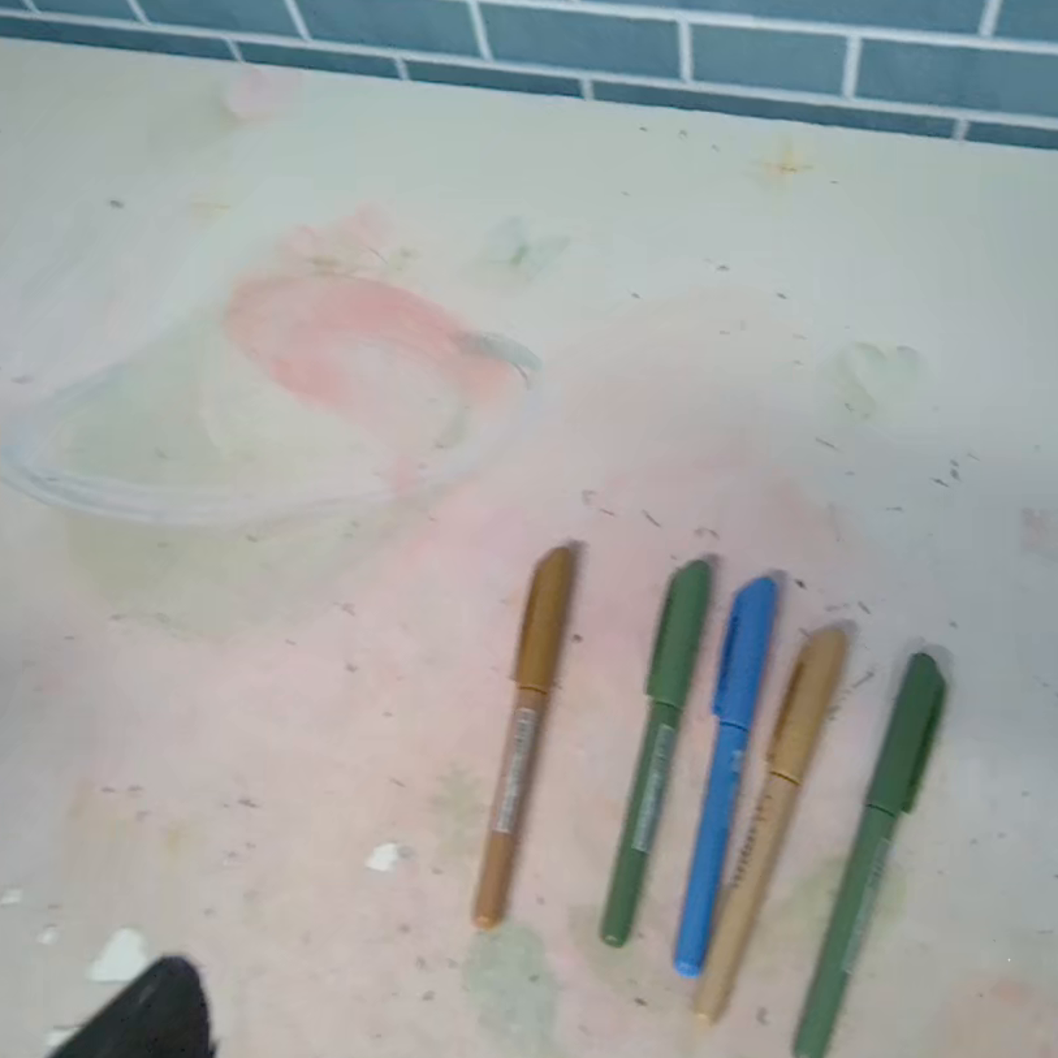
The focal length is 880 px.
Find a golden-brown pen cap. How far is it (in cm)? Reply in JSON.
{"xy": [827, 647], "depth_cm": 34.7}
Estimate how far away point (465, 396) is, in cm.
43.6
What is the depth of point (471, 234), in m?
0.491
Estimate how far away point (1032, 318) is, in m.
0.428
